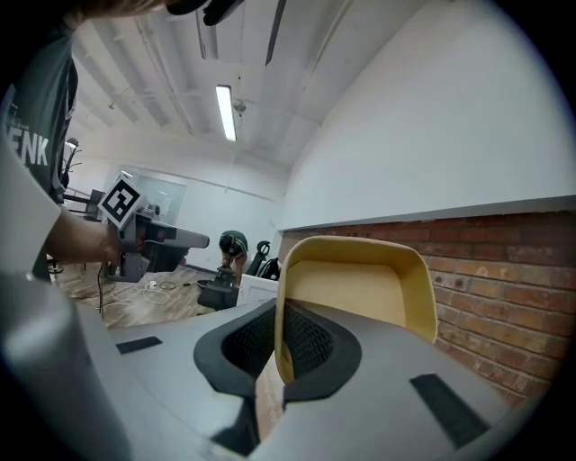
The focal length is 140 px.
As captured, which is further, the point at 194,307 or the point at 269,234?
the point at 269,234

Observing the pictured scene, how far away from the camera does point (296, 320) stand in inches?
3.34

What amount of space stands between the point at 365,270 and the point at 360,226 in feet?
2.835

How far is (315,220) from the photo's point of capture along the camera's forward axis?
1321mm

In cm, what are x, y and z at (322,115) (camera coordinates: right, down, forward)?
(55.4, -180.1, 168.9)

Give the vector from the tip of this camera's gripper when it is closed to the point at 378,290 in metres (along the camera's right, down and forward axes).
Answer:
(0.116, 0.017, 0.029)

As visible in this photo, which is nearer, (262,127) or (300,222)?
(300,222)

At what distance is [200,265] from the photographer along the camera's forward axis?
9.369 feet

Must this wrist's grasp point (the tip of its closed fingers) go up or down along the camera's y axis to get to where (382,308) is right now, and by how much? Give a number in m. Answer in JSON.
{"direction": "down", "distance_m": 0.039}

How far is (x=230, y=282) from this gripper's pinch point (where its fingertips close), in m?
1.873

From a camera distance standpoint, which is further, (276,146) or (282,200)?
(282,200)

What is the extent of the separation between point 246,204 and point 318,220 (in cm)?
240.1

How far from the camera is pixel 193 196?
9.449ft

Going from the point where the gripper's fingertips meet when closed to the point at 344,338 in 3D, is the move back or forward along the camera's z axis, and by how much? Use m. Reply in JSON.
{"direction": "back", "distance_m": 0.053}

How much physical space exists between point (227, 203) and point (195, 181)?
102.8 cm

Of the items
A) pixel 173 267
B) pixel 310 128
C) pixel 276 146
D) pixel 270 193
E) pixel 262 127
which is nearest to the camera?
pixel 173 267

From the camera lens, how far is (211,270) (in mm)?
2919

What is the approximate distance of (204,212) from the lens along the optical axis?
2.953 meters

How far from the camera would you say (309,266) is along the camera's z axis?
133 mm

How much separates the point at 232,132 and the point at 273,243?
2565 millimetres

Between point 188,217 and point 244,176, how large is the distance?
1717 millimetres

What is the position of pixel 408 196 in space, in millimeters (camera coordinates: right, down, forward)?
(510, -148, 449)

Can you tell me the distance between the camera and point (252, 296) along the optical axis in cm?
62.3

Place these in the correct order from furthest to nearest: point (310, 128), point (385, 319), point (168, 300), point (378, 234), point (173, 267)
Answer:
point (310, 128) → point (168, 300) → point (378, 234) → point (173, 267) → point (385, 319)

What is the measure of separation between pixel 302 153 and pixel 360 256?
3046 millimetres

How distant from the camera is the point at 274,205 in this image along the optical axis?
337.5cm

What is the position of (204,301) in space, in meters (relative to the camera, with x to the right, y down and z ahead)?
(-0.828, 0.700, 1.159)
